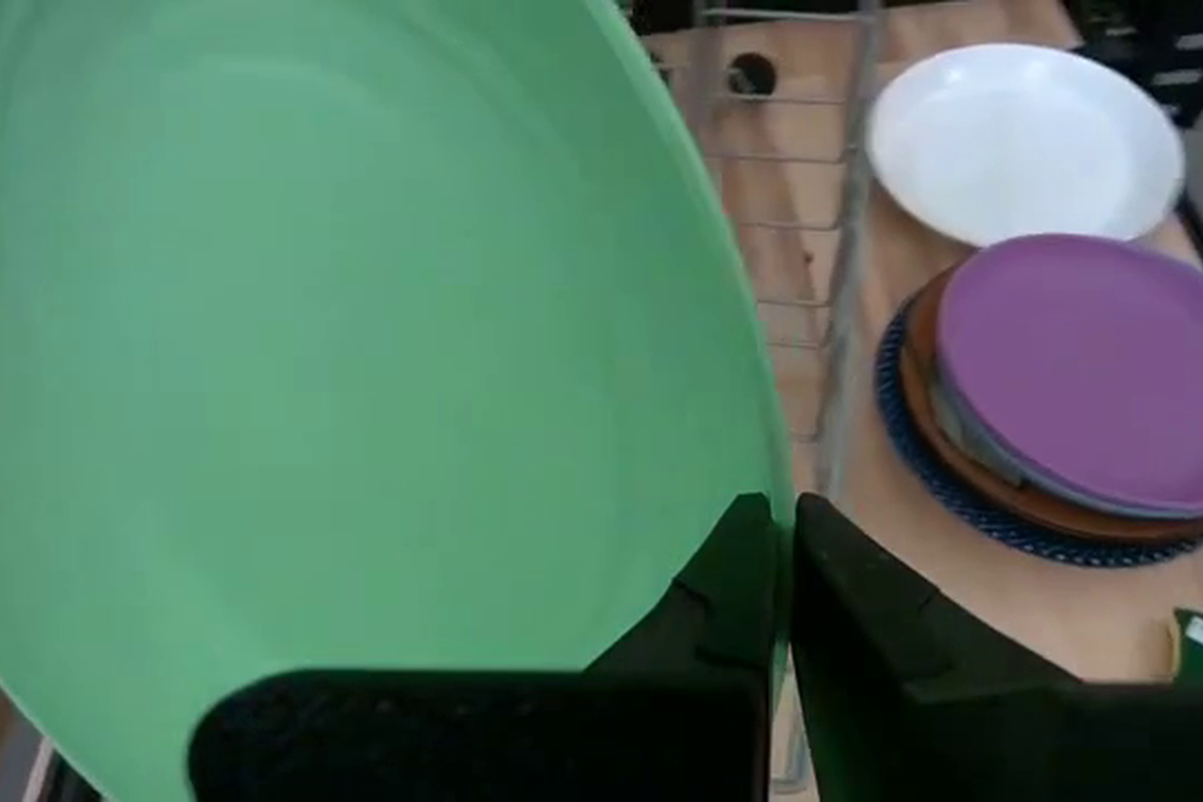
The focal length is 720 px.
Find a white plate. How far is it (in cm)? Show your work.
Position in the image: (1025, 145)
Endpoints: (869, 151), (1179, 136)
Apparent span = √((1179 − 869)² + (151 − 136)²) = 310 px
True span ≈ 23.2 cm
Depth = focal length × true span ÷ apparent span = 720 × 23.2 ÷ 310 = 53.9 cm
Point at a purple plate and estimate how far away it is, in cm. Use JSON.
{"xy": [1123, 377], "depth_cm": 43.7}
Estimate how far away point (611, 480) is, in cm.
13.9
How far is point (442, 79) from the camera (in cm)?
12.5
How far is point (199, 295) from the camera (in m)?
0.15
